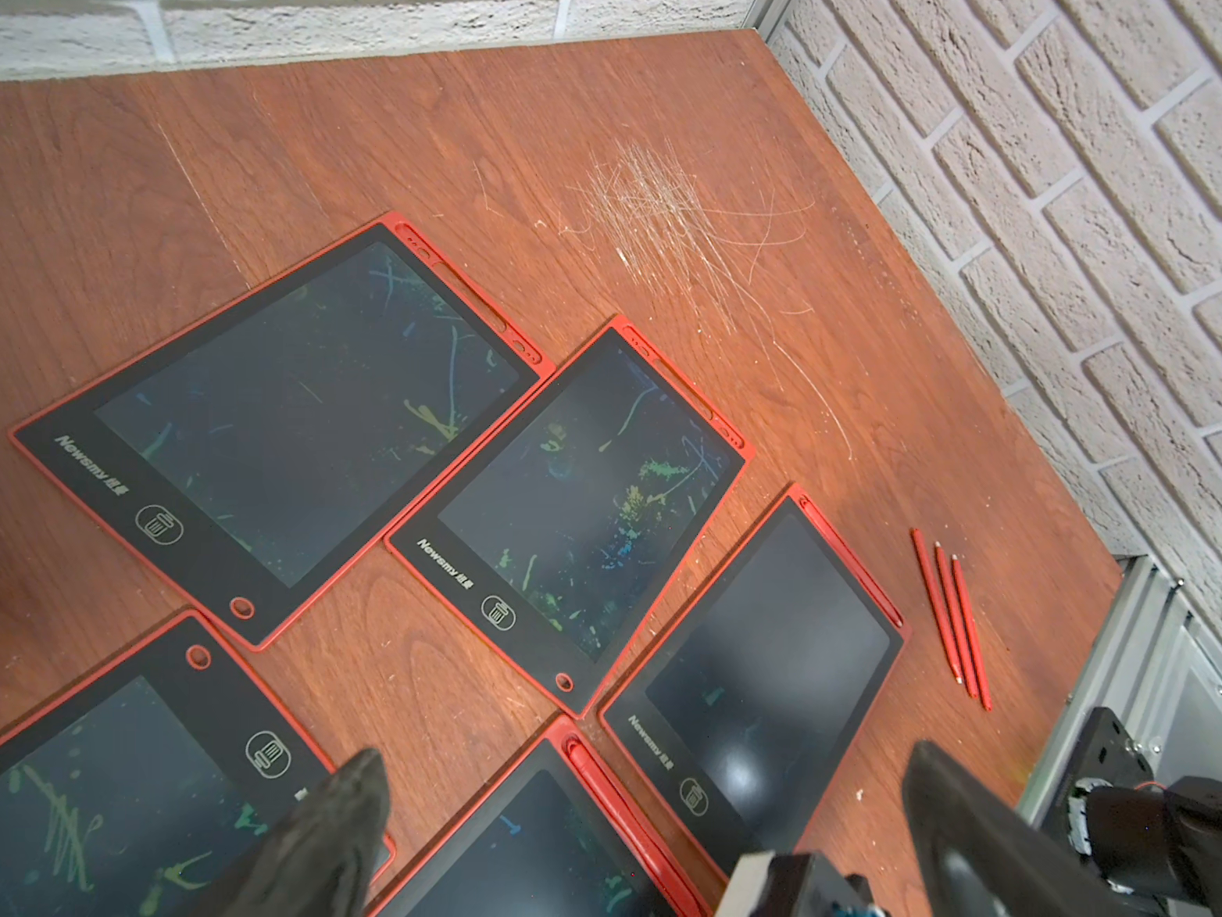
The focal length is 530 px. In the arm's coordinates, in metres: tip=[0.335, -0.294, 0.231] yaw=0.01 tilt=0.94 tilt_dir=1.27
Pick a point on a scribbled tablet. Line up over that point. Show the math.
Scribbled tablet: at (294, 417)
Spot straight below the gripper: (496, 723)
Error right in the image ≈ -0.124 m
Error up in the image ≈ 0.143 m
Image right, in the arm's axes = (cos(yaw), sin(yaw)) = (cos(0.01), sin(0.01)) = (1.000, 0.010)
Image up, in the arm's axes = (-sin(yaw), cos(yaw)) = (-0.010, 1.000)
Move = error right * image right + error up * image up = -0.124 * (1.000, 0.010) + 0.143 * (-0.010, 1.000) = (-0.125, 0.142) m
New position = tip + move = (0.335, -0.294) + (-0.125, 0.142) = (0.210, -0.152) m
Length of the move = sqrt((-0.125)^2 + 0.142^2) = 0.189 m
Lined up before moving (within 0.02 m)? 0.189 >= 0.02, so no
